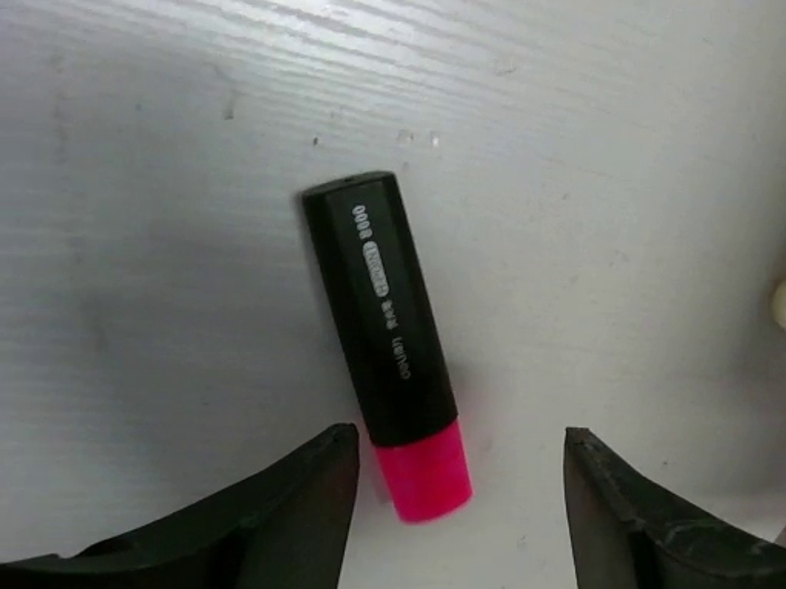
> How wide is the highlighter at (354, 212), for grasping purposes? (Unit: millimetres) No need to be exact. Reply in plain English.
To fit around the highlighter at (354, 212), the fingers should spread 26 millimeters.
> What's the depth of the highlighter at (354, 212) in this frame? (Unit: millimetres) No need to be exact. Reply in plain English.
From the lens, the highlighter at (354, 212) is about 143 millimeters away.
